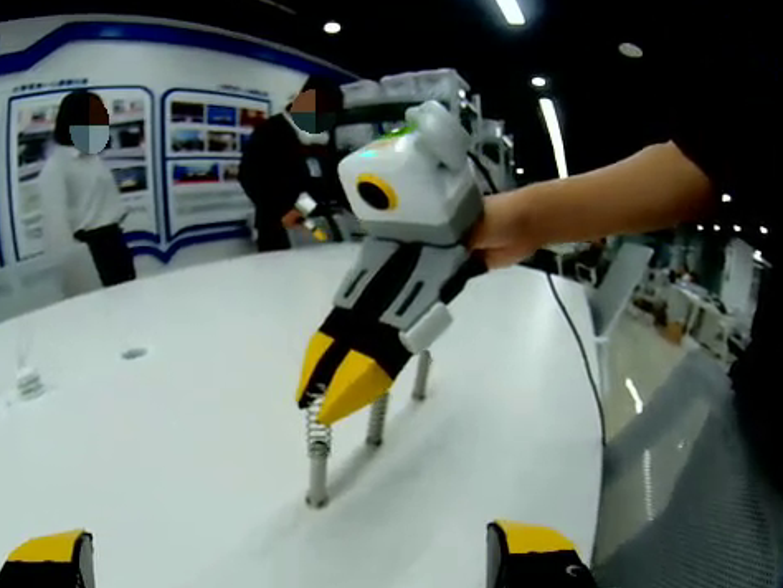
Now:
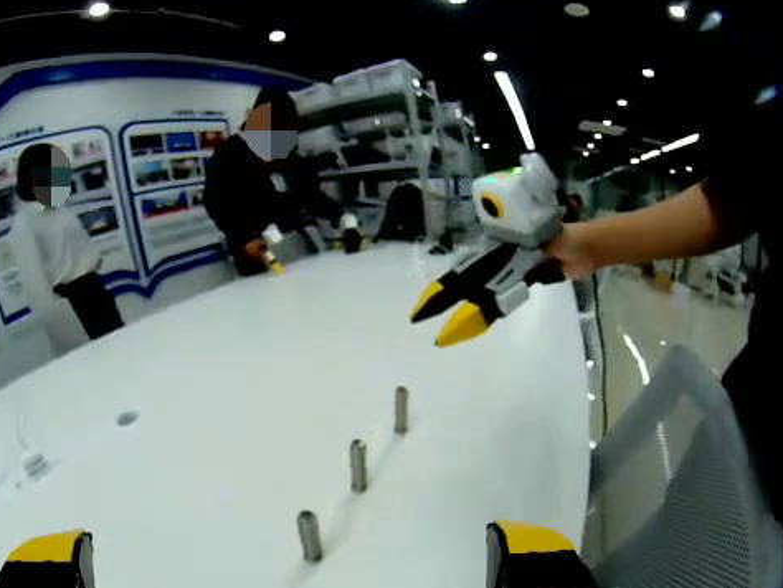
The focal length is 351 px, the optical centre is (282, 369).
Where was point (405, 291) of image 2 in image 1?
hidden
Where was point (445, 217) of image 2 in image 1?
hidden
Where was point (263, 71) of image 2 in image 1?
[313, 60]
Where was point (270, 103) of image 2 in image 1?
[315, 90]
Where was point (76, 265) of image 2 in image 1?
[101, 215]
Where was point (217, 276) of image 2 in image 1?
[237, 250]
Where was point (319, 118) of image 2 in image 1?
[360, 114]
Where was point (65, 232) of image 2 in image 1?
[96, 180]
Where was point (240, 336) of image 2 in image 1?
[259, 297]
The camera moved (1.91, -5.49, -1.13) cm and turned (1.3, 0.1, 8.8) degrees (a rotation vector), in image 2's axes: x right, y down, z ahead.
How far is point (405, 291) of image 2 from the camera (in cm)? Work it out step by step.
Same point in image 1: hidden, so can't triangulate
Depth by eye ≈ 88.0 cm
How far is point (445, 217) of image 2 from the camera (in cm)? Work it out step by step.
Same point in image 1: hidden, so can't triangulate
Depth by eye ≈ 210.3 cm
